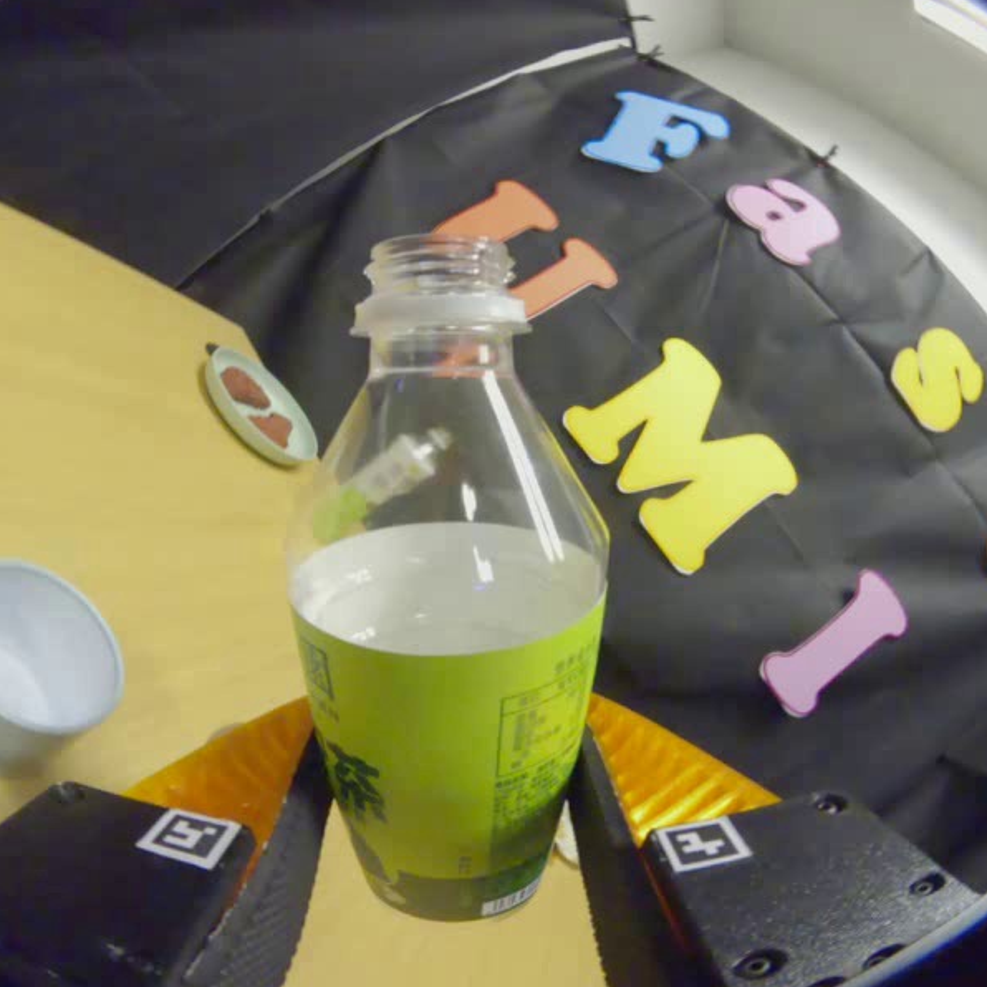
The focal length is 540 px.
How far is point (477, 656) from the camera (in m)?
0.08
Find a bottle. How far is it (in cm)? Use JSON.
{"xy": [449, 532], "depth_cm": 8.8}
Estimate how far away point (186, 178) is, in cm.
75.3
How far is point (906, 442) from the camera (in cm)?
73.9
